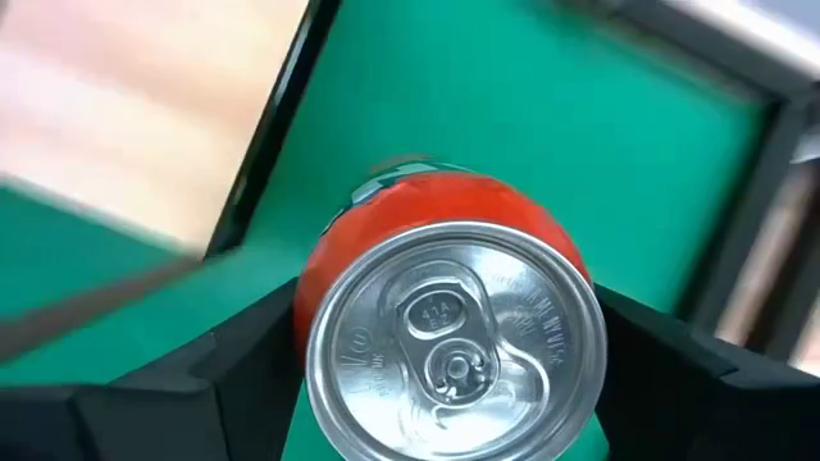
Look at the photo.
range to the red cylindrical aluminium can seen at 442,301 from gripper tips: 0.03 metres
